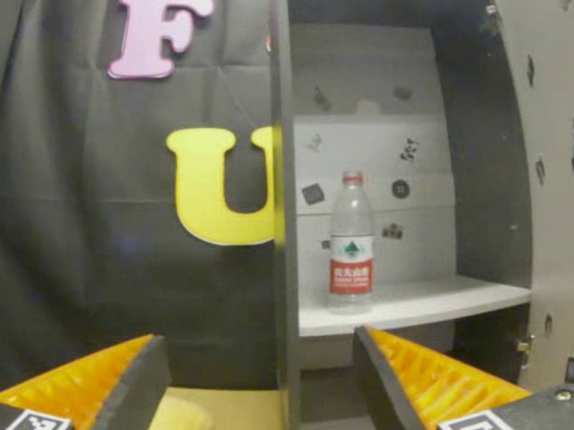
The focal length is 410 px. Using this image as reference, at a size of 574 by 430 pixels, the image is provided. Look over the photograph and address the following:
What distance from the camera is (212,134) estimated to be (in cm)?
98.4

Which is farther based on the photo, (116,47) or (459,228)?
(116,47)

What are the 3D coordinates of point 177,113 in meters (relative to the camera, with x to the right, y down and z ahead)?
(-0.287, -0.297, 0.994)

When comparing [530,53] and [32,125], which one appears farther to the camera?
[32,125]

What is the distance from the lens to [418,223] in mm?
849

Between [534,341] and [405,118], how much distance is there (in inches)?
23.73

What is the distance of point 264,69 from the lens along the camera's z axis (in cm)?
106.1

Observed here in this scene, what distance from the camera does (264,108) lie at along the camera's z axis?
1029mm

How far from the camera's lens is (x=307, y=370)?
0.813 m

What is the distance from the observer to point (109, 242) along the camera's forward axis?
0.929 metres

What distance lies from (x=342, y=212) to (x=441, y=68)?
52.8 cm

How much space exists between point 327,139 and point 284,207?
1.240ft

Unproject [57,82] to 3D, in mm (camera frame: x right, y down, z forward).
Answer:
(-646, -396, 934)

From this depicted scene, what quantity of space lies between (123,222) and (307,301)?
1.672ft

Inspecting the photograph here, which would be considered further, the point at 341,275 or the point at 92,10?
the point at 92,10

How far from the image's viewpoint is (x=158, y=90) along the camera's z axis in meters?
1.001

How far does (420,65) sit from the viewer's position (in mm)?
868

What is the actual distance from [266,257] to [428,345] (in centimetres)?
44.3

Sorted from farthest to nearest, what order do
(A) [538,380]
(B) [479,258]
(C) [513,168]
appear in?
(B) [479,258]
(C) [513,168]
(A) [538,380]

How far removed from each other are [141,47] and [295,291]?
0.924m

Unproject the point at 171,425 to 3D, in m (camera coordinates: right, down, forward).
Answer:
(-0.190, 0.435, 0.603)

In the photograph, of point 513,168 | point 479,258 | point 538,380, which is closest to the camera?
point 538,380

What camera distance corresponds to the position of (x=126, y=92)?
3.224 feet
